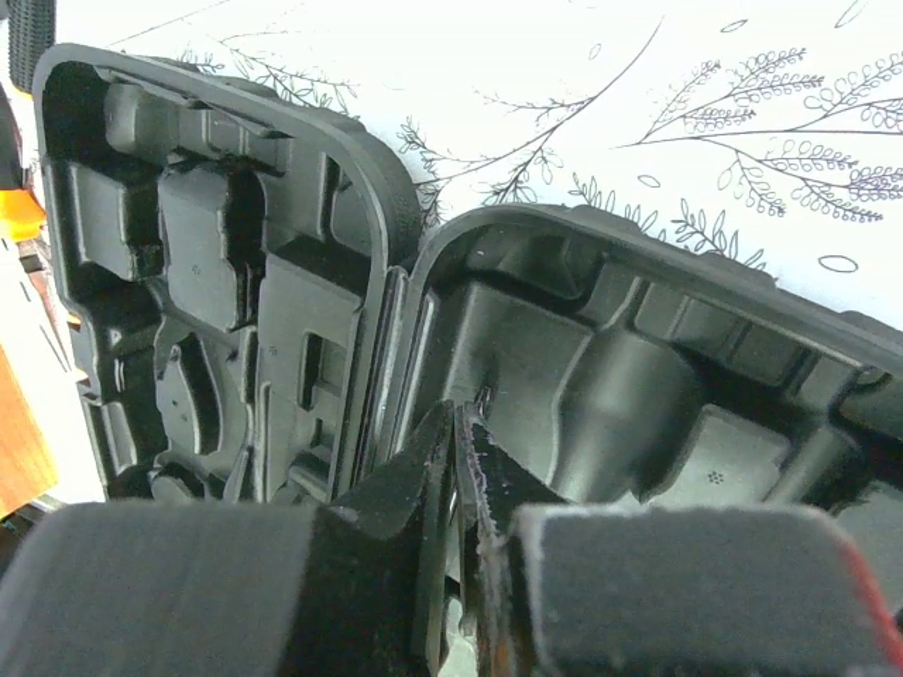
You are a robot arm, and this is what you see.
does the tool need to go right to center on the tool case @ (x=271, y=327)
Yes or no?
no

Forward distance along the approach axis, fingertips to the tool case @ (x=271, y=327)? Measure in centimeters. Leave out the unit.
4

